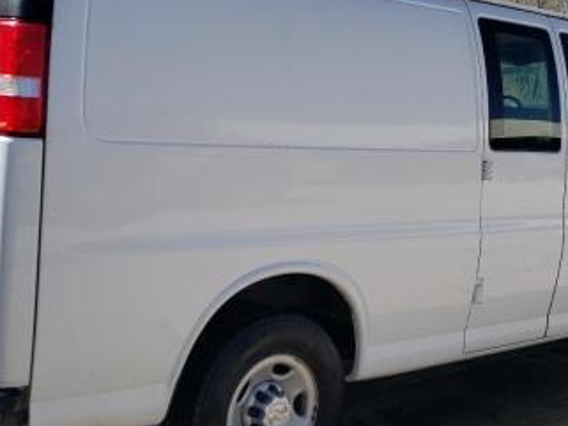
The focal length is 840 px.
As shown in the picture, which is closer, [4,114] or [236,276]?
[4,114]

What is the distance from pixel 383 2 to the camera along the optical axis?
12.5 feet

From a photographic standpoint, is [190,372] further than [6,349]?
Yes

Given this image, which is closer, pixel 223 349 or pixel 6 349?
pixel 6 349

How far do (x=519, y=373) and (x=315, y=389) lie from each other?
2.57m

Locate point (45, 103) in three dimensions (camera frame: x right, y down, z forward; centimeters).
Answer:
(-77, -35, 271)

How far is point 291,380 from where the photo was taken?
3.66m

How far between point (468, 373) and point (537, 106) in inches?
81.7

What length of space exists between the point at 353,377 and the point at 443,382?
5.89 ft

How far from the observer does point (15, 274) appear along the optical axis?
107 inches

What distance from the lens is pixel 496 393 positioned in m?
5.34

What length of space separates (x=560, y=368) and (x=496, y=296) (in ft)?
6.18

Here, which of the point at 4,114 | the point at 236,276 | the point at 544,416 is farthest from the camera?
the point at 544,416

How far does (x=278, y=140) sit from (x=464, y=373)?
3.02m

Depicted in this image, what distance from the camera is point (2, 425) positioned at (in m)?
2.74

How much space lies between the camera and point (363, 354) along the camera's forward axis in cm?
386

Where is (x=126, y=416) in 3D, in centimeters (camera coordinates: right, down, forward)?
(-57, 74, 307)

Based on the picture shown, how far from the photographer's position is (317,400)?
3713 millimetres

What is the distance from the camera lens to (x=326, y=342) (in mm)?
3653

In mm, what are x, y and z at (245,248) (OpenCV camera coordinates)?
(-151, 138, 3279)

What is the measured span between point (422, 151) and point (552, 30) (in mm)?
1416

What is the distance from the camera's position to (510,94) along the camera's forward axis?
14.2ft

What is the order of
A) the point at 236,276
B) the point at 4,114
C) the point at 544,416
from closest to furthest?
the point at 4,114 < the point at 236,276 < the point at 544,416
